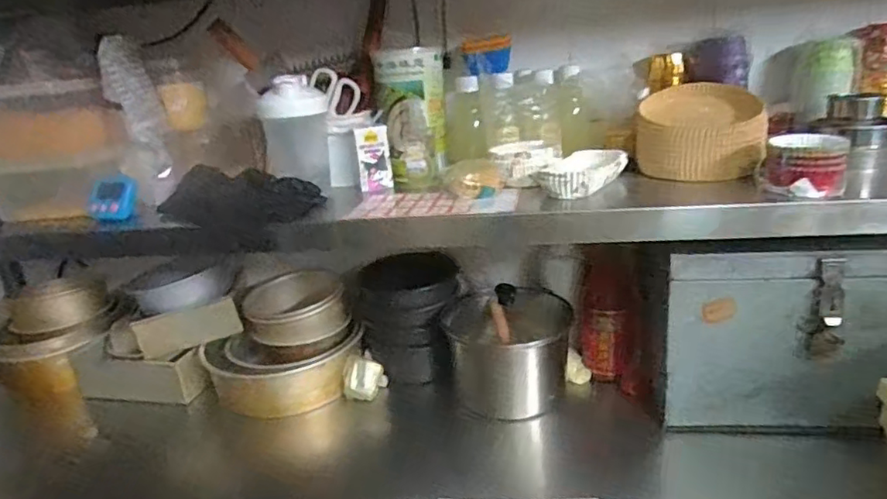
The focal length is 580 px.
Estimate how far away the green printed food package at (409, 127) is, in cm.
82.4
